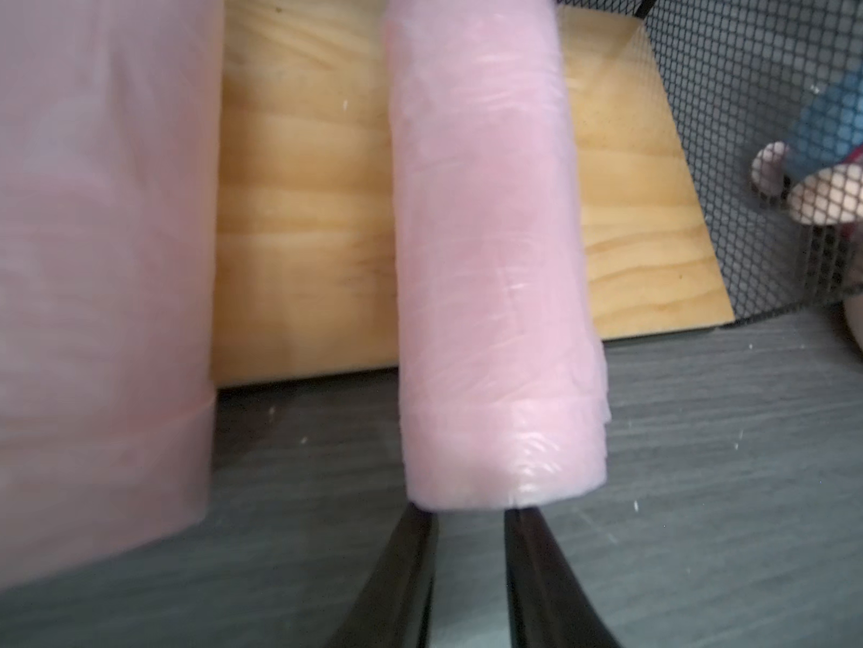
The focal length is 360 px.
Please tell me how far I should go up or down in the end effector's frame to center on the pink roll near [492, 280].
In the end effector frame, the vertical misalignment between the approach axis and the pink roll near [492, 280] is 0.058 m up.
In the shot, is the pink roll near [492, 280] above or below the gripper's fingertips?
In the shot, the pink roll near [492, 280] is above the gripper's fingertips.
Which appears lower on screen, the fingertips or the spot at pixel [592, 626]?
In the 2D image, the spot at pixel [592, 626] appears lower than the fingertips.
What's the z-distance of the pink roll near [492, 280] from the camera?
The z-distance from the camera to the pink roll near [492, 280] is 0.080 m.
